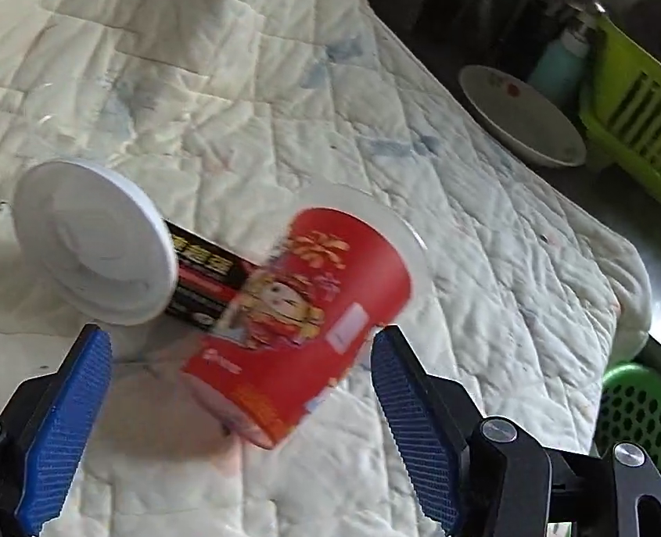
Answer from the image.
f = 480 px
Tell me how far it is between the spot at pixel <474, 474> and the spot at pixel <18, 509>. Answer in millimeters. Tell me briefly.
Best guess: 76 mm.
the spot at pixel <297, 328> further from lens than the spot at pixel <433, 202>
no
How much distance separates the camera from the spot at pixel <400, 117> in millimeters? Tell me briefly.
It's roughly 432 mm from the lens.
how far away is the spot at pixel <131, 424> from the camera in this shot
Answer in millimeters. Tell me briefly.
213 mm or so.
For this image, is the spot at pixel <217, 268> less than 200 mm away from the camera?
no
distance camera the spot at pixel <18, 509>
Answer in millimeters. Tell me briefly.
It's about 56 mm away.
